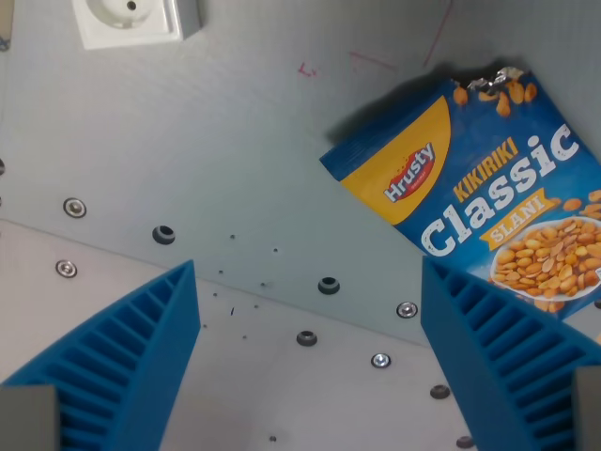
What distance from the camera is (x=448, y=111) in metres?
0.370

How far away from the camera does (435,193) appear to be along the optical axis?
0.395 metres

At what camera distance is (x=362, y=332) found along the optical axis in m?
0.508

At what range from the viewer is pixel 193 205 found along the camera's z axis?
44.5 cm

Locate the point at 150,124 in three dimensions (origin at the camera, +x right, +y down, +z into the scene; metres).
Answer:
(-0.108, -0.082, 0.412)

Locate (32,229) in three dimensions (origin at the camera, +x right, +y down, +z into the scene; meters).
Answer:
(-0.216, -0.007, 0.462)

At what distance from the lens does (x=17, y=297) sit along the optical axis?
1.636 feet

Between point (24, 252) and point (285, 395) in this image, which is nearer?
point (24, 252)

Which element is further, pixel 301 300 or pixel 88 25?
pixel 301 300

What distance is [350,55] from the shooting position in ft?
1.251

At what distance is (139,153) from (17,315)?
0.670 feet

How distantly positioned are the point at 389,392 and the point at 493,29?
1.096ft

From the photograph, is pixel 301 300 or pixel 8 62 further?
pixel 301 300

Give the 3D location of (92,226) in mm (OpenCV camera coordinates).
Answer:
(-167, -9, 459)

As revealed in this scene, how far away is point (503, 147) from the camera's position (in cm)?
37.7

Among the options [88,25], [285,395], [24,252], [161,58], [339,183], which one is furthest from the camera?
[285,395]

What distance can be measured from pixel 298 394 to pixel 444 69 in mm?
327

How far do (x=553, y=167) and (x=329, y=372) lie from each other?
0.271 metres

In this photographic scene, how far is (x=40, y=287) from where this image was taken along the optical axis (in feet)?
1.616

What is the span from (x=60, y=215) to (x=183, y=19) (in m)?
0.200

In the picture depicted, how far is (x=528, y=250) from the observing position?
42.0 centimetres

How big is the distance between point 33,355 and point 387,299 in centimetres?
33.0

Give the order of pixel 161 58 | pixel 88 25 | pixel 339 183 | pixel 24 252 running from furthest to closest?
pixel 24 252, pixel 339 183, pixel 161 58, pixel 88 25
